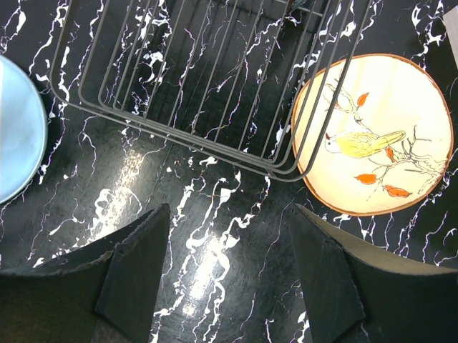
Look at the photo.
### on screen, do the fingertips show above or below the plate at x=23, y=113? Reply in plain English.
The fingertips appear below the plate at x=23, y=113 in the image.

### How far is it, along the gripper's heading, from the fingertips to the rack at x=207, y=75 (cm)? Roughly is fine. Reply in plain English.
To be level with the rack at x=207, y=75, the gripper must still advance 25 centimeters.

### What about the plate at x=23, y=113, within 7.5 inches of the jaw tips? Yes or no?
No.

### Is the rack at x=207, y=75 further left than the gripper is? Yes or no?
Yes.

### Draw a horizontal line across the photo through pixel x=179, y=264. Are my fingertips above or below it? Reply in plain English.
In the photo, the fingertips are above pixel x=179, y=264.

